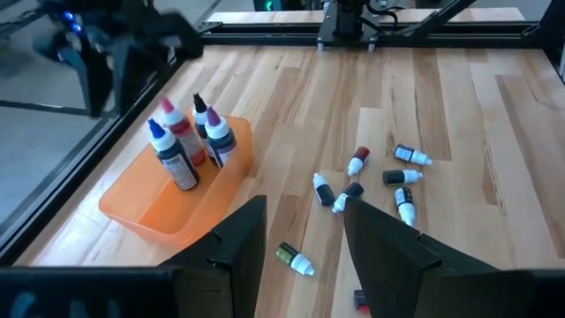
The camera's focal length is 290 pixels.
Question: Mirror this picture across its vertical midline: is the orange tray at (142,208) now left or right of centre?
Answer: Right.

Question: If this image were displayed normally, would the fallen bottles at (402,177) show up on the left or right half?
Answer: Right.

